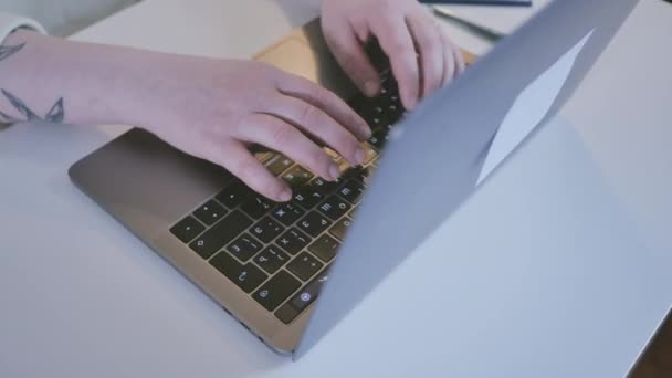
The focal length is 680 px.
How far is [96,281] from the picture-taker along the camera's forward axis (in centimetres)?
47

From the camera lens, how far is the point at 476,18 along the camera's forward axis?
0.74m

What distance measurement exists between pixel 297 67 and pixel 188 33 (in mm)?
127

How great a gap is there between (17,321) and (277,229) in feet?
0.60

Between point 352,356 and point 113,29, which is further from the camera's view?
point 113,29

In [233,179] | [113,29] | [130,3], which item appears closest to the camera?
[233,179]

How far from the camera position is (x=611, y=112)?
65 centimetres

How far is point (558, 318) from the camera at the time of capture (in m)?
0.48

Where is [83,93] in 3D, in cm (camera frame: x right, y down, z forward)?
(-20, -8, 55)

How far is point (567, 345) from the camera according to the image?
18.5 inches

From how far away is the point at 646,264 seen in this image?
521 mm

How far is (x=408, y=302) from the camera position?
48 cm

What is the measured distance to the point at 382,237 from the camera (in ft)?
1.22

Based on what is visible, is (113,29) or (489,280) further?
(113,29)

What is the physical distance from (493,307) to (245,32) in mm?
381

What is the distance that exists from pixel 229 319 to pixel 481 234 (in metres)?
0.21

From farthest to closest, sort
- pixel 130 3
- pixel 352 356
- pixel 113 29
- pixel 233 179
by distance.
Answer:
1. pixel 130 3
2. pixel 113 29
3. pixel 233 179
4. pixel 352 356

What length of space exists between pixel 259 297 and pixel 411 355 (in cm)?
11

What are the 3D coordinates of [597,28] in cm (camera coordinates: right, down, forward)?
(19, -12, 49)

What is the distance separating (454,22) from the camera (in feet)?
2.41

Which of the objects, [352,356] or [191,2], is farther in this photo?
[191,2]

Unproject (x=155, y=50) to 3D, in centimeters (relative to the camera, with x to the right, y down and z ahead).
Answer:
(-17, -13, 66)

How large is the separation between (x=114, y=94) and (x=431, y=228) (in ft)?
0.89
